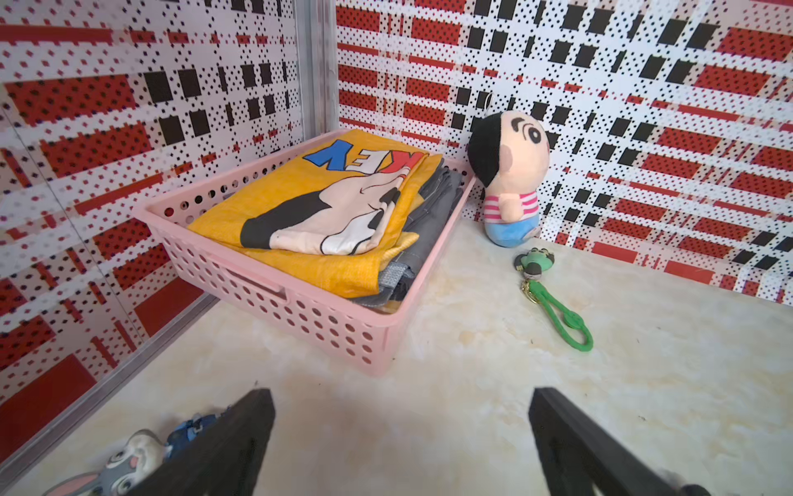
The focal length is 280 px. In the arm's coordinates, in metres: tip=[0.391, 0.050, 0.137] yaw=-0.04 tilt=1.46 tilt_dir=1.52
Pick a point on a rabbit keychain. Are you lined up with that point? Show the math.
Rabbit keychain: pixel (124, 468)
Spot straight below the gripper: below the image
Gap right in the image: about -0.139 m
Gap up in the image: about 0.011 m
Image right, in the arm's axes = (cos(yaw), sin(yaw)) = (cos(-0.04), sin(-0.04)) = (0.999, -0.040)
Image up, in the arm's axes = (-sin(yaw), cos(yaw)) = (0.040, 0.999)
Move = gap right * image right + gap up * image up = -0.139 * (0.999, -0.040) + 0.011 * (0.040, 0.999) = (-0.138, 0.017) m
Target = tip + move = (0.391, 0.050) + (-0.138, 0.017) = (0.253, 0.067) m
Distance to move = sqrt((-0.138)^2 + 0.017^2) = 0.139 m
Lined up (within 0.02 m)? 0.139 >= 0.02, so no
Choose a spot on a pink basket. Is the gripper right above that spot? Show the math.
Pink basket: pixel (300, 317)
Spot straight below the gripper: below the image
Gap right in the image: about -0.073 m
Gap up in the image: about 0.111 m
Image right, in the arm's axes = (cos(yaw), sin(yaw)) = (cos(-0.04), sin(-0.04)) = (0.999, -0.040)
Image up, in the arm's axes = (-sin(yaw), cos(yaw)) = (0.040, 0.999)
Move = gap right * image right + gap up * image up = -0.073 * (0.999, -0.040) + 0.111 * (0.040, 0.999) = (-0.068, 0.114) m
Target = tip + move = (0.391, 0.050) + (-0.068, 0.114) = (0.323, 0.164) m
Distance to move = sqrt((-0.068)^2 + 0.114^2) = 0.133 m
Lined up (within 0.02 m)? 0.133 >= 0.02, so no
